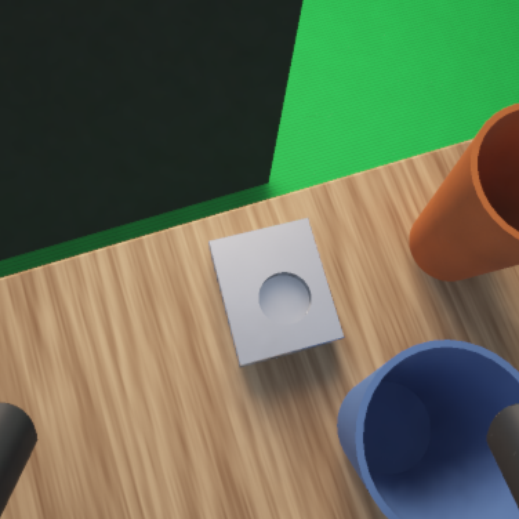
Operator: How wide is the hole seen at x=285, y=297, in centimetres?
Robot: 2.9 cm
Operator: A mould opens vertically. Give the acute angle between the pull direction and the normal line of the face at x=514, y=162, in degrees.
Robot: 84 degrees
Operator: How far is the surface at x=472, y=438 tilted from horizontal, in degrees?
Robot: 82 degrees
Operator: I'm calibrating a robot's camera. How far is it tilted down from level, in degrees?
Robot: 74 degrees
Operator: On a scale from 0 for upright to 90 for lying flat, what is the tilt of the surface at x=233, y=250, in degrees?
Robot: 90 degrees
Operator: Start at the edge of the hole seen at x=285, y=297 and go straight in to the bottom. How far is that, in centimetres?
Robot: 0.7 cm
